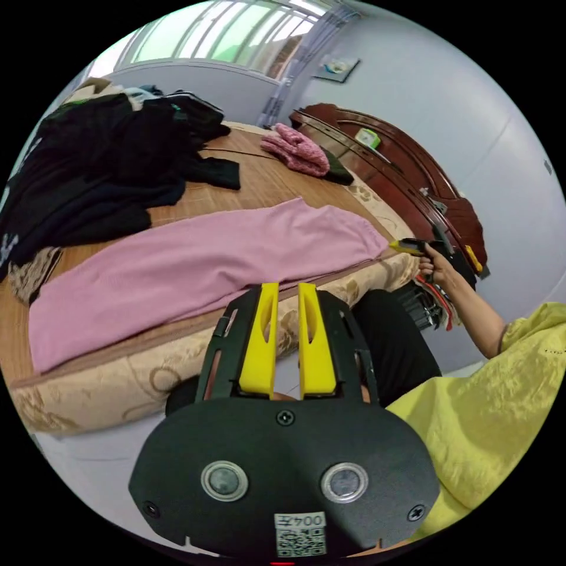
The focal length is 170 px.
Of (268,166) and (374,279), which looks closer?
(374,279)

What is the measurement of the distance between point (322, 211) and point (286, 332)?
0.550 metres

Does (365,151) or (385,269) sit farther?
(365,151)

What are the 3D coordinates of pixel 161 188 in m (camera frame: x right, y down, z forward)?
(-0.388, -0.315, 0.384)

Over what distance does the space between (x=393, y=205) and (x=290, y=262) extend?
1.430m

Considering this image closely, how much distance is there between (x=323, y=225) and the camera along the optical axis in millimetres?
631

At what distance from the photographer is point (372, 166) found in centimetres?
126.1

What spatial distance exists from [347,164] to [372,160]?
278 millimetres

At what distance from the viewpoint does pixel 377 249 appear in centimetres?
73.6

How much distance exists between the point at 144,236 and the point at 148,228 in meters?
0.083

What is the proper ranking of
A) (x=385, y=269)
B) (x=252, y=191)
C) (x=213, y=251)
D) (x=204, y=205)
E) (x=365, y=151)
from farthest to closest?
(x=365, y=151)
(x=385, y=269)
(x=252, y=191)
(x=204, y=205)
(x=213, y=251)

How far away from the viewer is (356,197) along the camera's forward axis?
4.157ft

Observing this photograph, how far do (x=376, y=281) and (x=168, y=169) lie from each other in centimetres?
93.0

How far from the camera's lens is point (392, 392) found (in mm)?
378

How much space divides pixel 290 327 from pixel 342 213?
2.159 ft

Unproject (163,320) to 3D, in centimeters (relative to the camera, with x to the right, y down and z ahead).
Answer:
(-21.6, 5.8, 24.9)

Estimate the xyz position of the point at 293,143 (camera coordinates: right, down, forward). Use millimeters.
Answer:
(63, -934, 838)

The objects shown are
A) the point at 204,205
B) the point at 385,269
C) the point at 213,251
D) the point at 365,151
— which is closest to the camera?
the point at 213,251

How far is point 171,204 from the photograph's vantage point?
41.0cm

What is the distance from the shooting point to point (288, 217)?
0.545 metres

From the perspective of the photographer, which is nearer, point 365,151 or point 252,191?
point 252,191

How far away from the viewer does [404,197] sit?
1145 millimetres

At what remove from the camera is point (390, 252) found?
0.896 meters
